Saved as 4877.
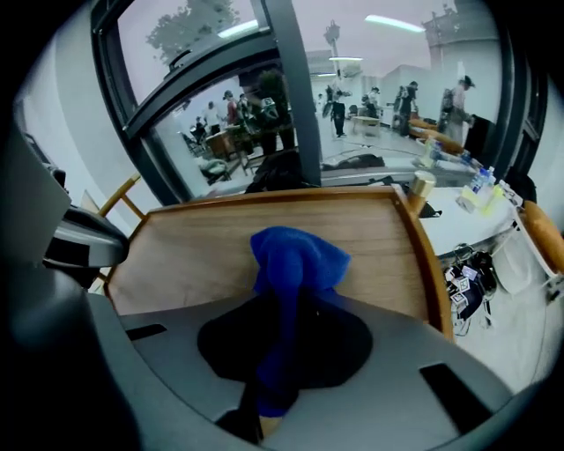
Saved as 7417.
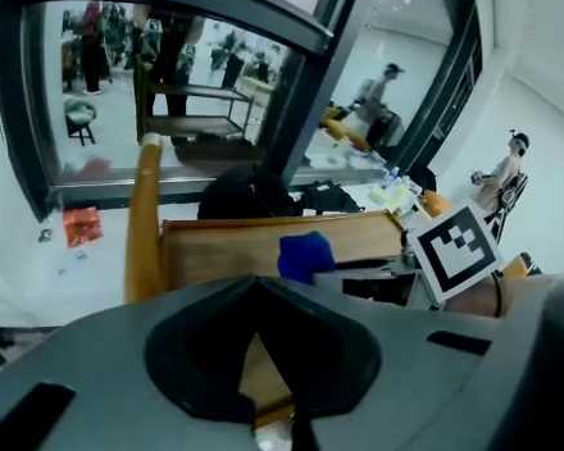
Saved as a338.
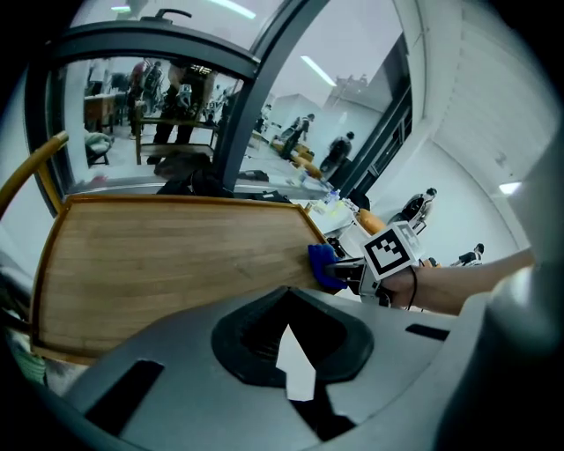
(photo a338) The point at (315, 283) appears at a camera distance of 0.28 m.
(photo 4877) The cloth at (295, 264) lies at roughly 0.10 m from the camera.
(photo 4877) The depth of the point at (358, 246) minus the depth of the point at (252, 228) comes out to -0.05 m.
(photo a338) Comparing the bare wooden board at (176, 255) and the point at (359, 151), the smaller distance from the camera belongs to the bare wooden board at (176, 255).
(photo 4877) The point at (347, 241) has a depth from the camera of 0.13 m.
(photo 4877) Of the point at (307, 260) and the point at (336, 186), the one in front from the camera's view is the point at (307, 260).
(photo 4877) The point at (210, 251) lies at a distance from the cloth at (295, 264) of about 0.14 m.
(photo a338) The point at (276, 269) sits 0.26 m from the camera.
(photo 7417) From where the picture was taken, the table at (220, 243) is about 0.32 m away.
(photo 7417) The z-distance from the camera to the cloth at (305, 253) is 0.24 m.
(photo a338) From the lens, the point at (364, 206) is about 1.95 m away.
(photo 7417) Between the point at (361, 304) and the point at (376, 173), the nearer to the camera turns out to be the point at (361, 304).
